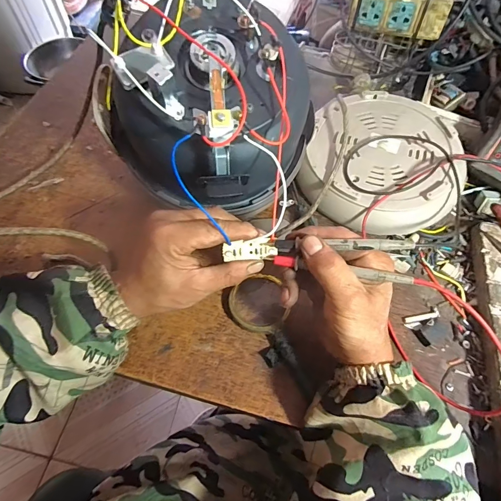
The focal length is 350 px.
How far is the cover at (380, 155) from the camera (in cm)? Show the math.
Edge pixels: (296, 177), (466, 176)
Real size ~ 22.7 cm
Apparent size = sqrt((466 - 296)**2 + (177 - 176)**2) = 170 px
Depth = focal length * real size / apparent size = 350 * 22.7 / 170 = 46.7 cm
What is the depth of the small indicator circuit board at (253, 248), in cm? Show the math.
Edge pixels: (221, 252), (277, 249)
Real size ~ 4.9 cm
Apparent size = sqrt((277 - 221)**2 + (252 - 249)**2) = 56 px
Depth = focal length * real size / apparent size = 350 * 4.9 / 56 = 30.6 cm
